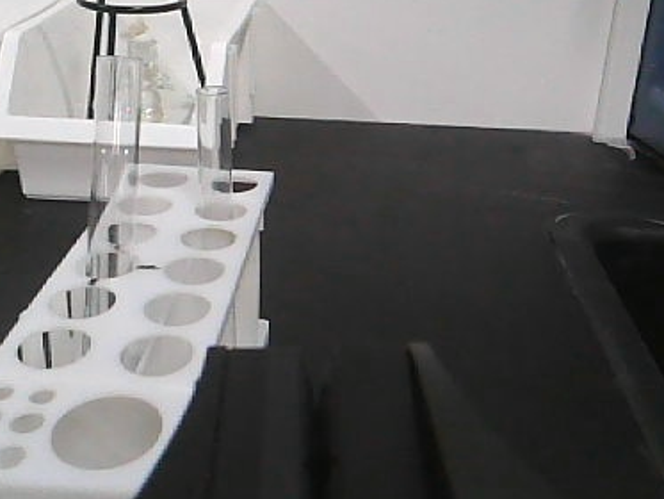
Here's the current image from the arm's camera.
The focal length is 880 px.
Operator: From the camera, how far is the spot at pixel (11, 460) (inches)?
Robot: ~9.7 in.
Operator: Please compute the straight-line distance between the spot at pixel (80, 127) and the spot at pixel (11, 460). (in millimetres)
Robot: ~372 mm.
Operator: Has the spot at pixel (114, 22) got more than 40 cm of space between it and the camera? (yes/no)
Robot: Yes.
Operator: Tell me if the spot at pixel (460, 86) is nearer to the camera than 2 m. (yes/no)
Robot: Yes.
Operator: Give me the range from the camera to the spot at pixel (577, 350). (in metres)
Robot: ~0.486 m.
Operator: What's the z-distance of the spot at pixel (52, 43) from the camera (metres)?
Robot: ~0.671 m.
